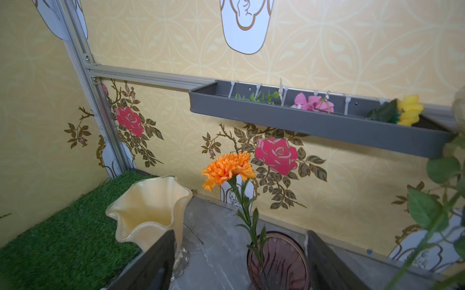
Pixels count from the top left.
Looking at the marigold located at (231,164) and the cream-amber vase located at (147,212), the one closer to the robot's fingers is the marigold.
